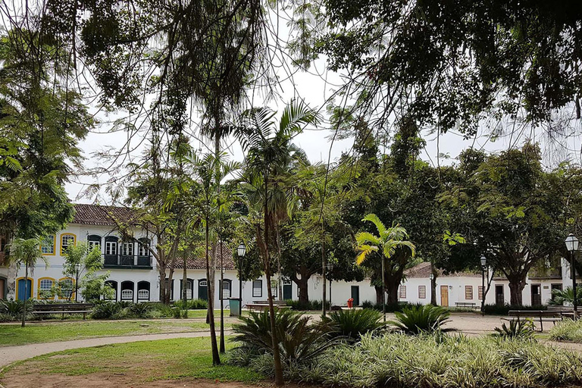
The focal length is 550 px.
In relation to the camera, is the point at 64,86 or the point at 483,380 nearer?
the point at 64,86

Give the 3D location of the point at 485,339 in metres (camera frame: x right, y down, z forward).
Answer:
(3.70, 2.78, 10.55)

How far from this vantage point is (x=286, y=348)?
9.79m

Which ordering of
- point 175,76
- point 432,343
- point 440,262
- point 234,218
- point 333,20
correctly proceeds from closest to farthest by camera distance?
point 175,76
point 333,20
point 432,343
point 234,218
point 440,262

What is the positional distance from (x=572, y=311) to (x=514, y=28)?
1861cm

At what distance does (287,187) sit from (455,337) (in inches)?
170

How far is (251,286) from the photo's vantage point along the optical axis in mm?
44875

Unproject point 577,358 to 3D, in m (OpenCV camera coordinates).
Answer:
(4.79, 2.74, 9.26)

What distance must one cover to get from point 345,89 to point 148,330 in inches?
622

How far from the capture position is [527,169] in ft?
41.3

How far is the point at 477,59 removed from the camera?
632 cm

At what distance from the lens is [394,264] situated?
107 ft

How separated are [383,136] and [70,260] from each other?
27.9 m

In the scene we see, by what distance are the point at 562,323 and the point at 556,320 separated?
7.45 feet

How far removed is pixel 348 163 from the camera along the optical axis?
621 centimetres

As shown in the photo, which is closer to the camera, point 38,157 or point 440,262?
point 38,157

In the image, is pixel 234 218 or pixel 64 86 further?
pixel 234 218

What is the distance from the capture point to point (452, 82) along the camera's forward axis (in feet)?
21.1

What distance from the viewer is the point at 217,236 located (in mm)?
14781

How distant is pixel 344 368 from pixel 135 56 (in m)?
6.15

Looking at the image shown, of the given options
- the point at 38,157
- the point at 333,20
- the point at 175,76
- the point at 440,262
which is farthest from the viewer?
the point at 440,262

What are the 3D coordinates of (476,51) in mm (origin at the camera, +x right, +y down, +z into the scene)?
(2022, -1559, 6043)

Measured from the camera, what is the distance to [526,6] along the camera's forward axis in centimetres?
501
